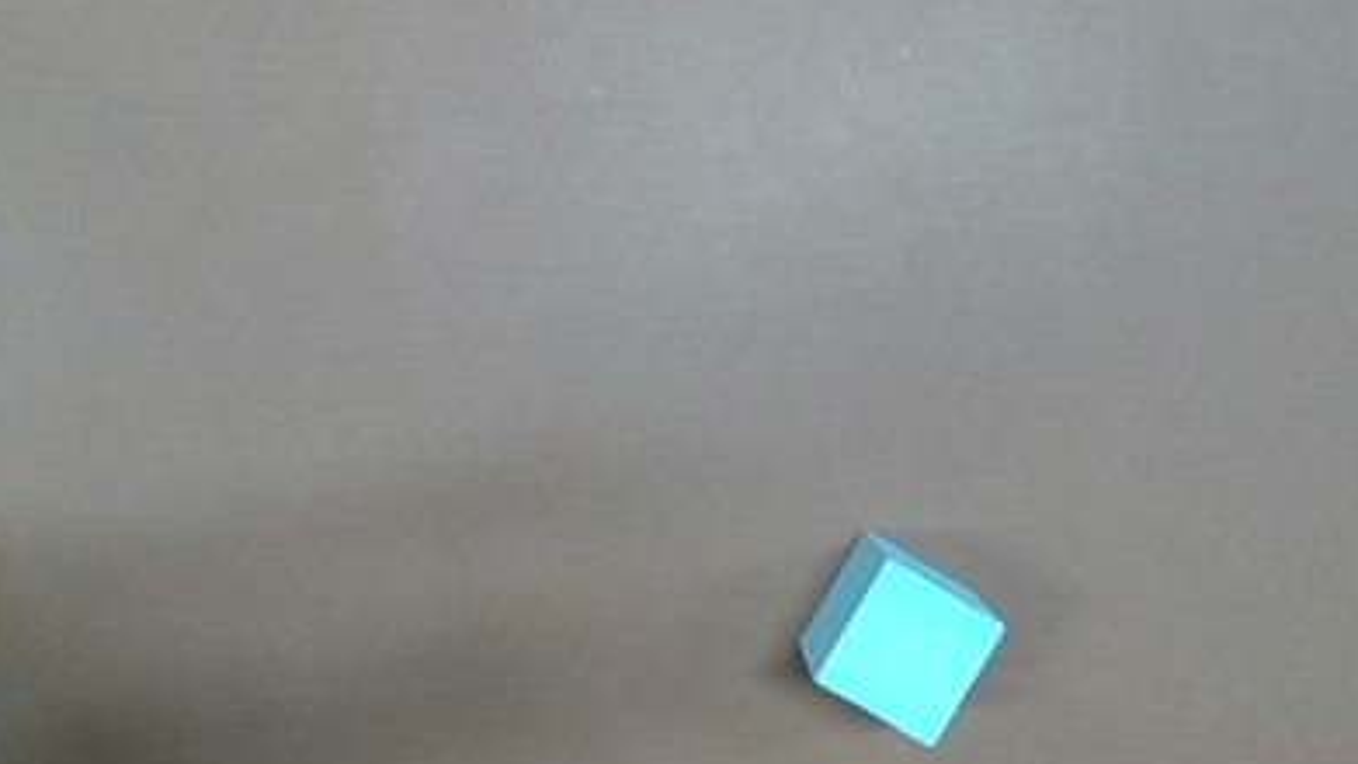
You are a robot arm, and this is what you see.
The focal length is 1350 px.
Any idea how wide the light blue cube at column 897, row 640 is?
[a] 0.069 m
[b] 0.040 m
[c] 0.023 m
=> a
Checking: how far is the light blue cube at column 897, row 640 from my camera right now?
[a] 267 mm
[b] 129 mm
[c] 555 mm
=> c
